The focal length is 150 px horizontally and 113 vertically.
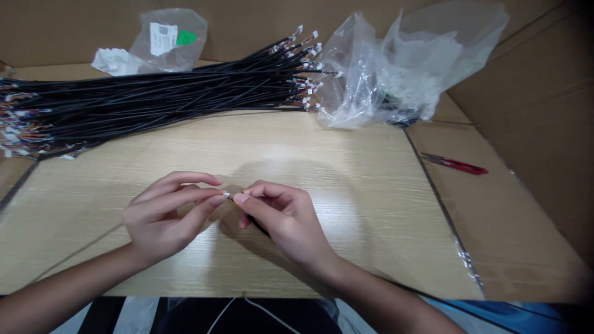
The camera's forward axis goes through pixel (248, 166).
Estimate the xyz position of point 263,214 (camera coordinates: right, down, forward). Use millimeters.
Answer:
(13, 54, 123)

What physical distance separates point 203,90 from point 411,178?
0.427 metres

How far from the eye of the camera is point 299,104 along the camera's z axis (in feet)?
1.045

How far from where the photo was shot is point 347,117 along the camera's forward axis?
0.259 metres

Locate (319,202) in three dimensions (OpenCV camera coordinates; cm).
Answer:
(11.5, 7.6, 23.2)

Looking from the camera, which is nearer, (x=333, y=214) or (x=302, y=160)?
(x=333, y=214)

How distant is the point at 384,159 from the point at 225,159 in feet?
0.980

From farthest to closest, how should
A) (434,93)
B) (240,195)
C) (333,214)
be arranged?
(434,93), (333,214), (240,195)

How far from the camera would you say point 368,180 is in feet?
0.838

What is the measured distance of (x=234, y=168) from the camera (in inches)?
9.86

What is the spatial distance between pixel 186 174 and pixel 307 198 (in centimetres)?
12.0

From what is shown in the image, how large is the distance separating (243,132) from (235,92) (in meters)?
0.099

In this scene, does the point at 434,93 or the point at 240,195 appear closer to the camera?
the point at 240,195

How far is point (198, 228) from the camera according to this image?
13.7 cm

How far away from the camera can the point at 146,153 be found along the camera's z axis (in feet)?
0.830

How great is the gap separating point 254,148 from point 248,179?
7.6 cm

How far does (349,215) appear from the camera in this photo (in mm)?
226

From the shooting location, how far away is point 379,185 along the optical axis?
25.2 centimetres

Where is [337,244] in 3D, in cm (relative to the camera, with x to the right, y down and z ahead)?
(12.8, 14.7, 20.7)

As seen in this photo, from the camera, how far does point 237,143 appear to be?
0.889 feet

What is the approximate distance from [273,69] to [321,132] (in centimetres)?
18.2

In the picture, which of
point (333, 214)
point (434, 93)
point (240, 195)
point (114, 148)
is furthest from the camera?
point (434, 93)

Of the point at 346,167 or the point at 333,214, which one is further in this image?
the point at 346,167
